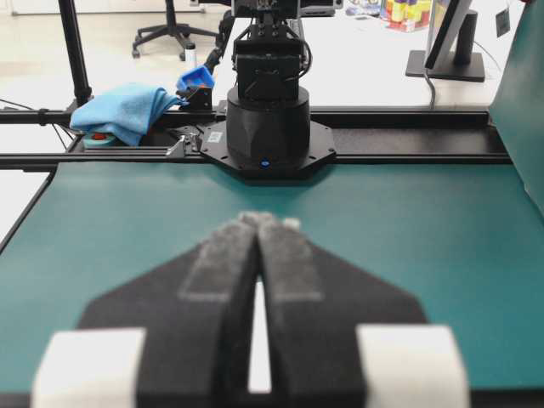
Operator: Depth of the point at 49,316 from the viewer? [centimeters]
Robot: 55.0 centimeters
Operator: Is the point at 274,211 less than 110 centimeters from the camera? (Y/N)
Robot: Y
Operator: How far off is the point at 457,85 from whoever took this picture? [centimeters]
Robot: 112.3 centimeters
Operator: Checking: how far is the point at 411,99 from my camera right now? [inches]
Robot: 41.4 inches
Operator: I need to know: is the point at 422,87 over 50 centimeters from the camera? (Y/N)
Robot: Y
